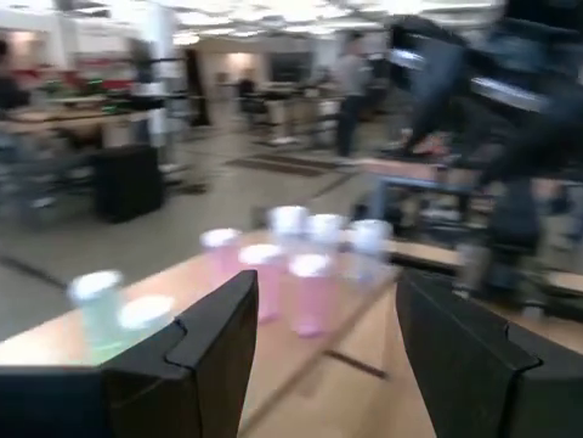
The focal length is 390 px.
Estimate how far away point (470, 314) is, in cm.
7.9
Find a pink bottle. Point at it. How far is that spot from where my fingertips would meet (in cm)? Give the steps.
Where the fingertips would meet: pixel (335, 291), depth ≈ 11.0 cm
Pink bottle: pixel (311, 267), depth ≈ 30.5 cm
Ahead = object depth − fingertip depth = 30.5 − 11.0 = 19.5 cm
Right of the fingertips ≈ 0.0 cm
Down from the fingertips ≈ 1.6 cm
Total distance = √(ahead² + right² + down²) = √(19.5² + 0.0² + 1.6²) = 19.6 cm
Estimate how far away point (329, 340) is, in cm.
31.0
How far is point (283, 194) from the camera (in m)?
3.90
